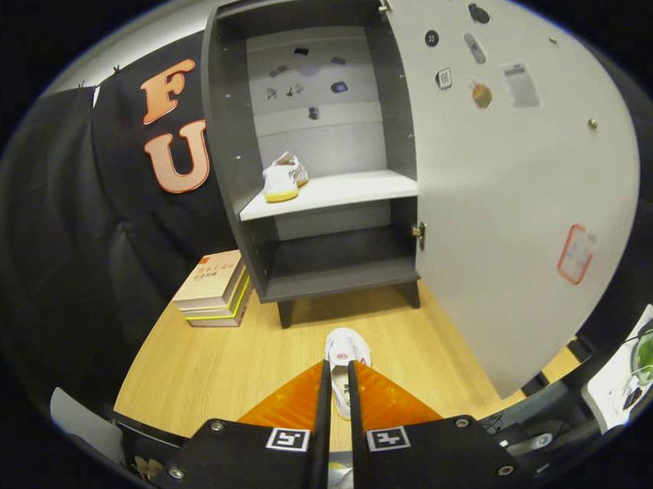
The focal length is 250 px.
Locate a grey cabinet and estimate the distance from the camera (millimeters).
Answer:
(232, 130), 407 millimeters

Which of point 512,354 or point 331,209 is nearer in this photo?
point 512,354

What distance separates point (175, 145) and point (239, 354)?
821 mm

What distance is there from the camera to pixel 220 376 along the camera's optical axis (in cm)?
40.1

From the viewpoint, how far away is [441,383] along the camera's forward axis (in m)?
0.326

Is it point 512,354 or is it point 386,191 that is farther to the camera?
point 386,191

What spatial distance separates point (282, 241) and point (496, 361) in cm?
62.5

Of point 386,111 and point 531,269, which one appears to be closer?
point 531,269

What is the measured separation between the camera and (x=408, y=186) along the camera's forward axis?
1.400 ft

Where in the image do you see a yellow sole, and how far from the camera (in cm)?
[282,196], 42.0 cm

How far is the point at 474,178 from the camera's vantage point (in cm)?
23.9

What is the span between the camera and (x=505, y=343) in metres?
0.207

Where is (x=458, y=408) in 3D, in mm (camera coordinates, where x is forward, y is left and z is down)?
(265, -206, 293)

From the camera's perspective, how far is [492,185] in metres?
0.211

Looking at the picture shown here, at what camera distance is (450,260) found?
0.335 m

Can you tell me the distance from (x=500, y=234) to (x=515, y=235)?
23mm

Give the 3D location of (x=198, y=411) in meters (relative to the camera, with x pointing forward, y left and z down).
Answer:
(0.310, 0.245, 0.346)

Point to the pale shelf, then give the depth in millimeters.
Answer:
[353, 190], 437 millimeters

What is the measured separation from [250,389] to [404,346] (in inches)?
12.20

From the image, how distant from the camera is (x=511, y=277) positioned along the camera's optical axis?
201mm

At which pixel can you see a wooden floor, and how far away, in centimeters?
(209, 365), 42.9 centimeters
